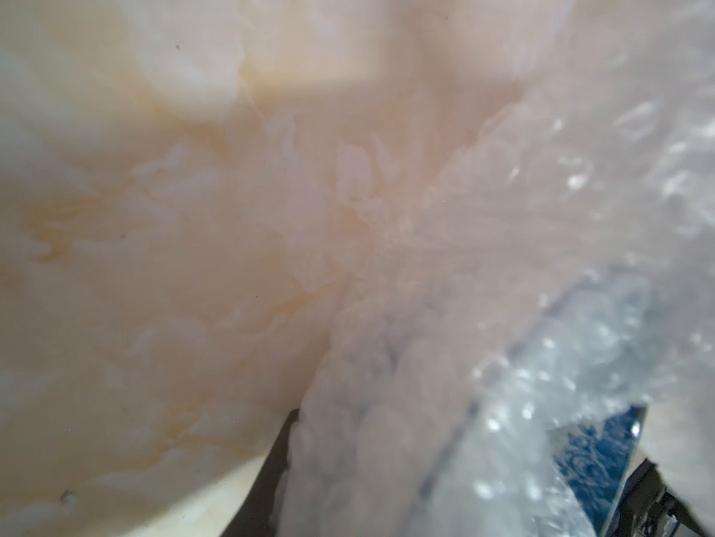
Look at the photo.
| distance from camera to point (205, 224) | 7.3 cm |
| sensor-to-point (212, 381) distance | 8.2 cm |
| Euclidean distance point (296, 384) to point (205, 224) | 5.4 cm |
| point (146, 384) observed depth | 7.4 cm |
